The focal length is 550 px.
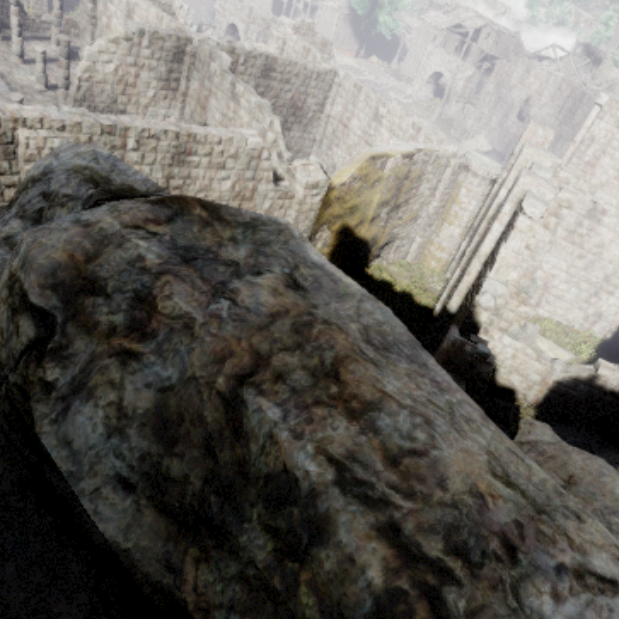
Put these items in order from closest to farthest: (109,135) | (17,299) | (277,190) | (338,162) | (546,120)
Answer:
(17,299) < (109,135) < (277,190) < (338,162) < (546,120)

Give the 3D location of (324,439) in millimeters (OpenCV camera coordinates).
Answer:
(44, 353, 1434)

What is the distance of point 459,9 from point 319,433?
3812 inches

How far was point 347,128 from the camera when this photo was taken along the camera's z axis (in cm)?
3395

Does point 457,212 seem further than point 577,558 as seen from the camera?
Yes

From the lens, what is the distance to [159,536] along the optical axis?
1539 mm

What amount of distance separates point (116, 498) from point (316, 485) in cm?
67

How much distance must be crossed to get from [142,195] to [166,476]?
4.59 feet

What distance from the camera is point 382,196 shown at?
2610cm

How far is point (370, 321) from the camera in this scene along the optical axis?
182cm

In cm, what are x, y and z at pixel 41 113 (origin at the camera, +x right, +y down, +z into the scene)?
(-707, -508, 1612)

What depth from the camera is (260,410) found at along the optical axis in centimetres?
153

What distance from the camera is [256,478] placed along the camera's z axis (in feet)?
4.80

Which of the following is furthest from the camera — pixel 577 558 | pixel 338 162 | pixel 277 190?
pixel 338 162

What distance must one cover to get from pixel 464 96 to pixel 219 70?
5617 centimetres

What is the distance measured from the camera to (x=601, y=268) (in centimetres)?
2811

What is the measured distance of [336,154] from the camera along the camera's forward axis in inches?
1375

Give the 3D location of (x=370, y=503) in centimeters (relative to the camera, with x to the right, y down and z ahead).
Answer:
(15, 48, 128)

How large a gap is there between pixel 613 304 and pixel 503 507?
31615 millimetres

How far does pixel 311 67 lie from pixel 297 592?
111 feet

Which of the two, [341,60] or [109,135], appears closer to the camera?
[109,135]

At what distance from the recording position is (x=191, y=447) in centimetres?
160

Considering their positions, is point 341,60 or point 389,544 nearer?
point 389,544
